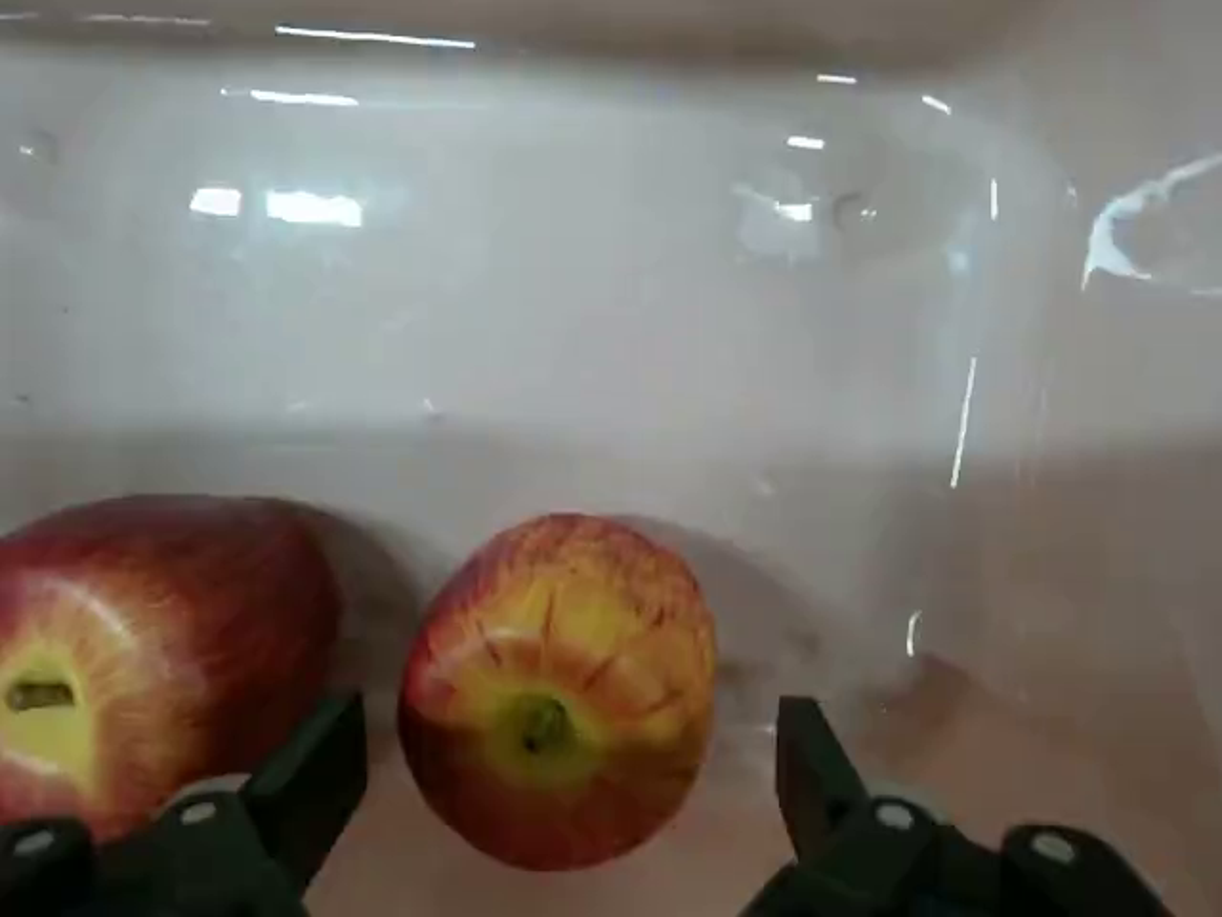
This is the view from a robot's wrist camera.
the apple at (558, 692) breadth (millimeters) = 61
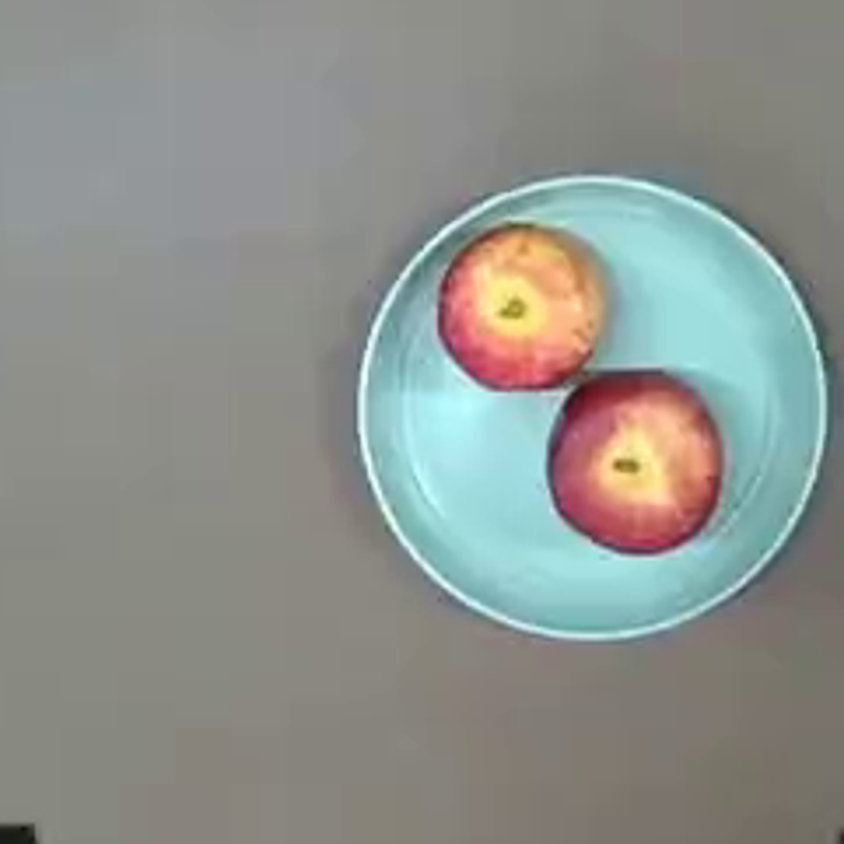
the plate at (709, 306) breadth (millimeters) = 199
